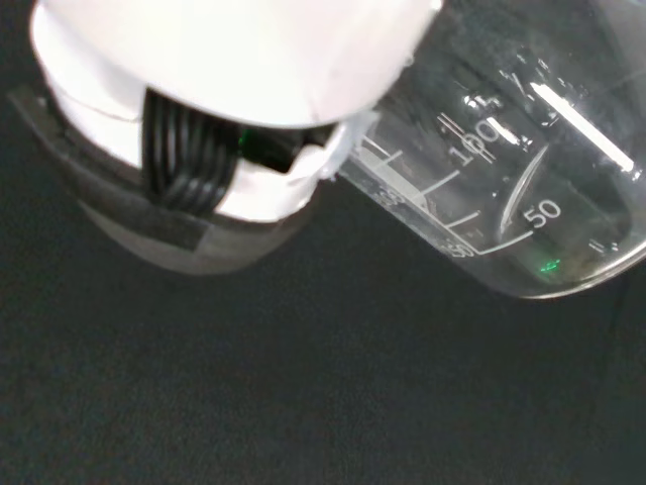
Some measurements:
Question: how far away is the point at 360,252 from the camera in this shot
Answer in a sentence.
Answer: The distance from the camera to the point at 360,252 is 27.4cm.

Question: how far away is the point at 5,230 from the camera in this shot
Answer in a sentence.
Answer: The distance from the camera to the point at 5,230 is 22.2cm.

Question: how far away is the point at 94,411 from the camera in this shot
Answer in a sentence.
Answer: The distance from the camera to the point at 94,411 is 23.0cm.

